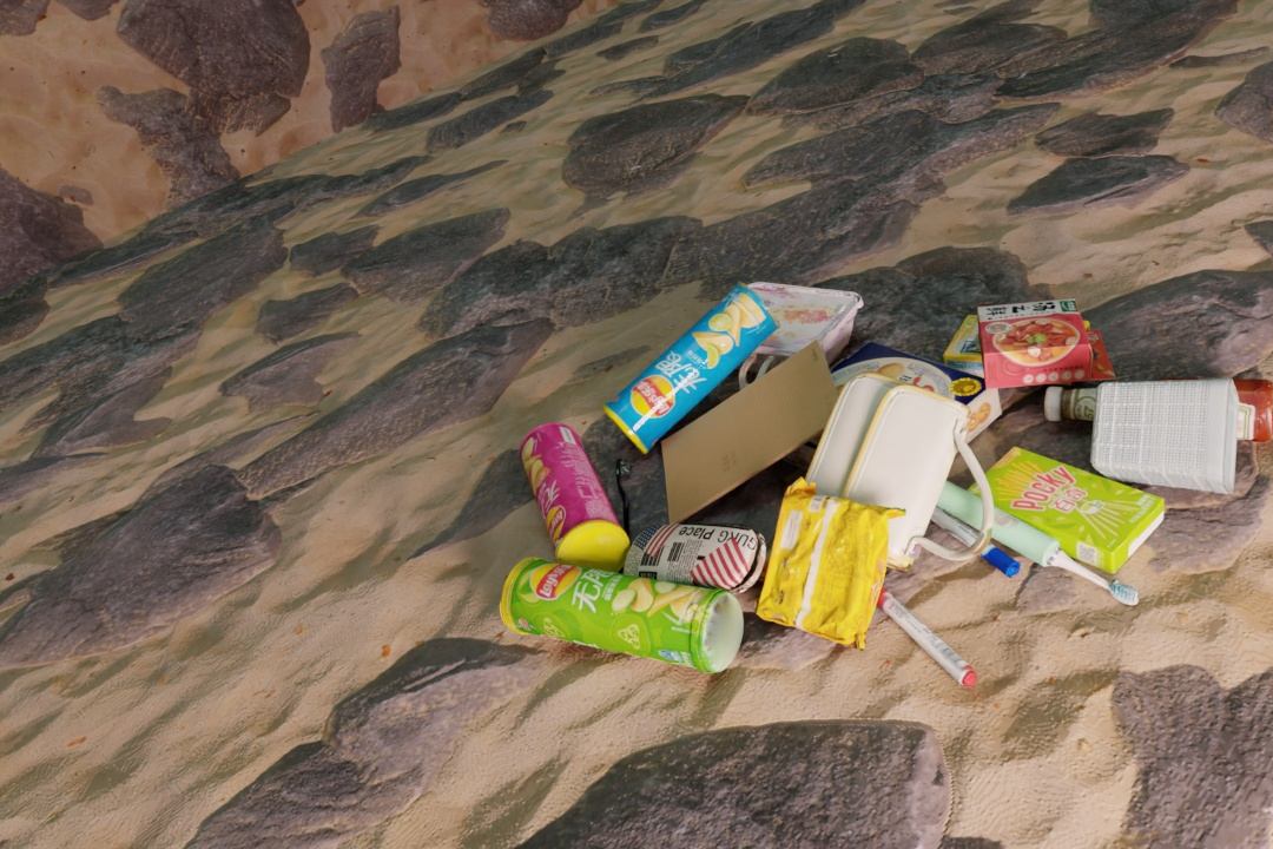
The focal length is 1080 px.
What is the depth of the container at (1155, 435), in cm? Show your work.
Opposite edges: (1091, 437), (1238, 437)
Physical span across the view ≈ 13.0 cm
Span in pixels = 1238 − 1091 = 147 px
Distance = focal length × physical span ÷ span in pixels = 1080 × 13.0 ÷ 147 = 95.5 cm
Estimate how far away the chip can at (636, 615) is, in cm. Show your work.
Opposite edges: (502, 587), (743, 634)
Physical span across the view ≈ 21.6 cm
Span in pixels = √((743 − 502)² + (634 − 587)²) = 246 px
Distance = focal length × physical span ÷ span in pixels = 1080 × 21.6 ÷ 246 = 94.8 cm
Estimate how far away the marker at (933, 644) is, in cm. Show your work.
Opposite edges: (880, 594), (975, 684)
Physical span across the view ≈ 10.8 cm
Span in pixels = √((975 − 880)² + (684 − 594)²) = 131 px
Distance = focal length × physical span ÷ span in pixels = 1080 × 10.8 ÷ 131 = 89.0 cm
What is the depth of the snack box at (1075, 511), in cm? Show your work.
Opposite edges: (987, 471), (1151, 534)
Physical span across the view ≈ 15.8 cm
Span in pixels = √((1151 − 987)² + (534 − 471)²) = 176 px
Distance = focal length × physical span ÷ span in pixels = 1080 × 15.8 ÷ 176 = 97.0 cm
